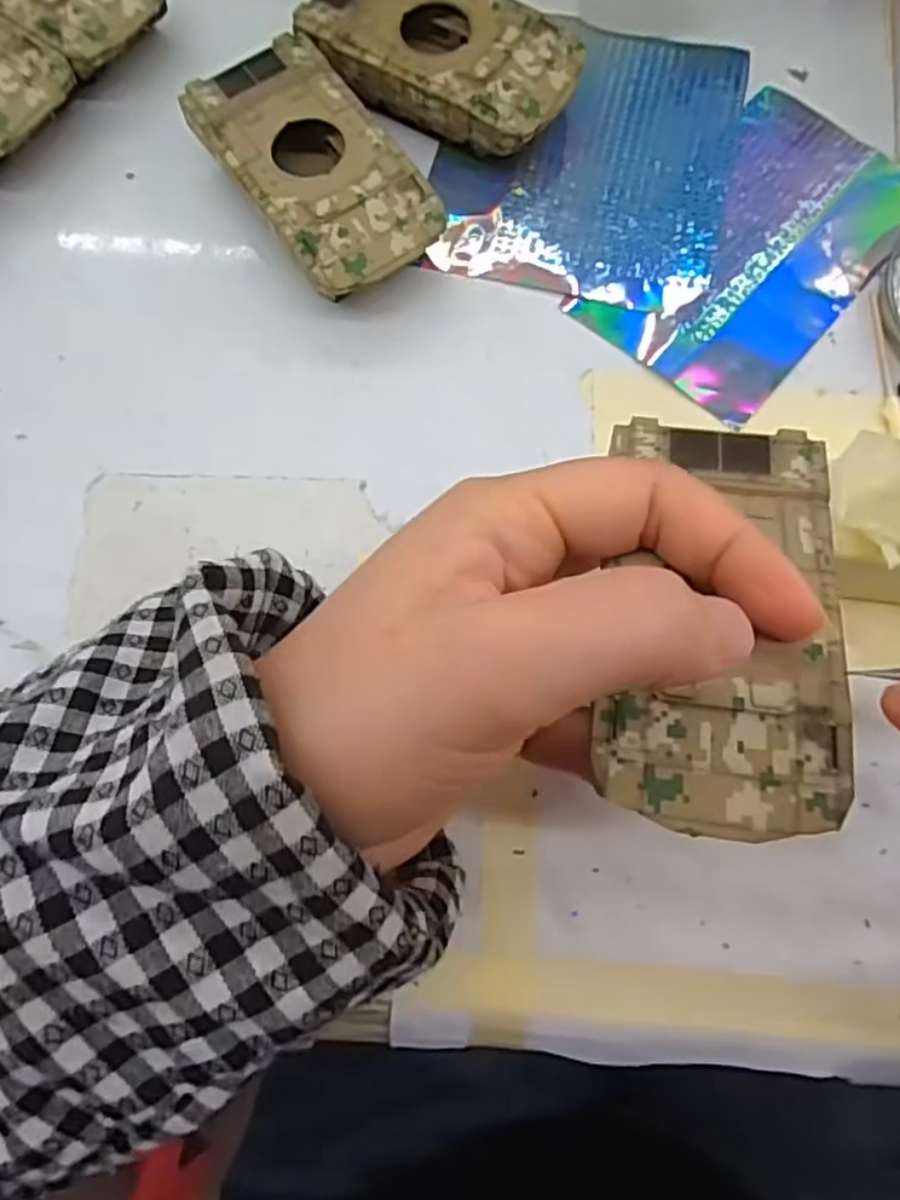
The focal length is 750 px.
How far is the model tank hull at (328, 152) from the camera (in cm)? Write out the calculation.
Edges: (236, 63), (399, 270)
True span ≈ 9.1 cm
Span in pixels = √((399 − 236)² + (270 − 63)²) = 263 px
Depth = focal length × true span ÷ span in pixels = 750 × 9.1 ÷ 263 = 26.0 cm
